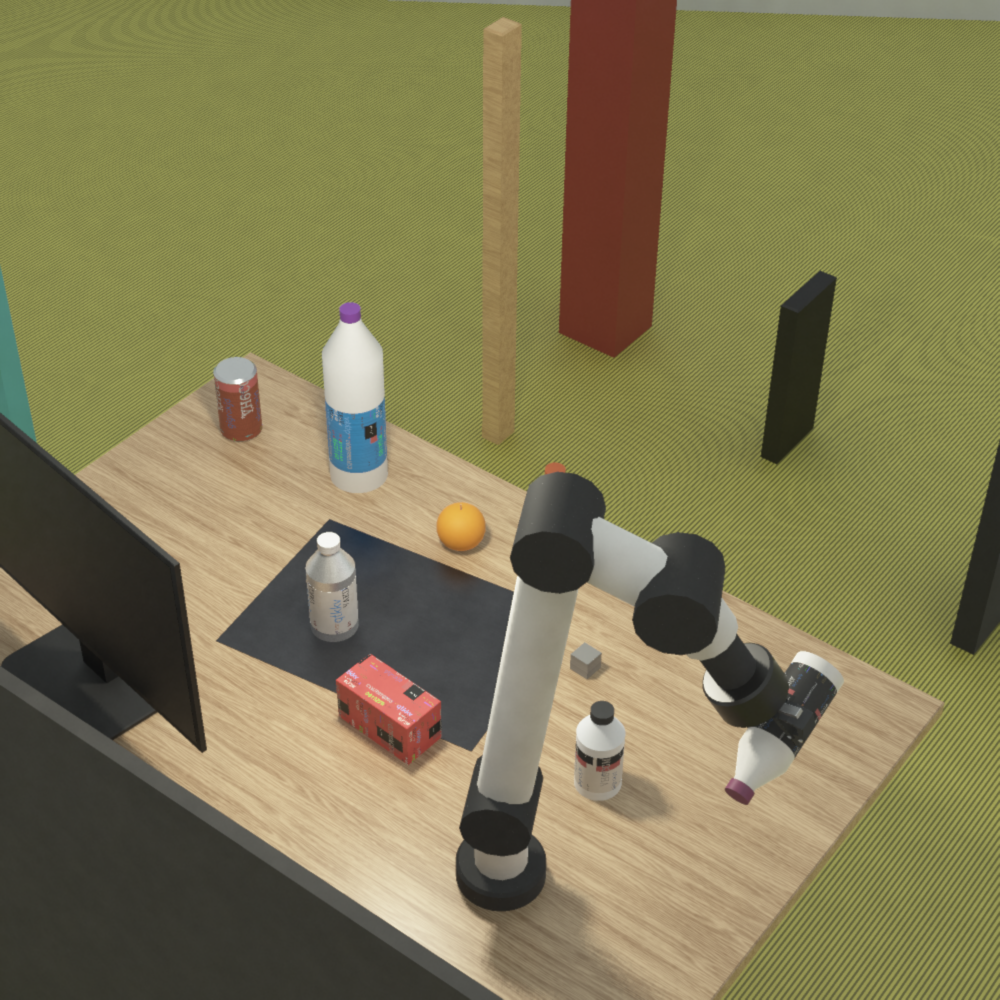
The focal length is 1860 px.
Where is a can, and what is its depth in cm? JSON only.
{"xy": [238, 399], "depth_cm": 283.7}
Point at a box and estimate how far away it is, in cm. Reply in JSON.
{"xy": [389, 709], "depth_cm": 238.6}
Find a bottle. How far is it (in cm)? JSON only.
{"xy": [770, 740], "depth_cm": 198.6}
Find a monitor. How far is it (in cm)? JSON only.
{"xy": [94, 600], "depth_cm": 235.6}
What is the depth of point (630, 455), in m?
4.16
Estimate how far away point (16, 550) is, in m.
2.49
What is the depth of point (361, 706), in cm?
241.4
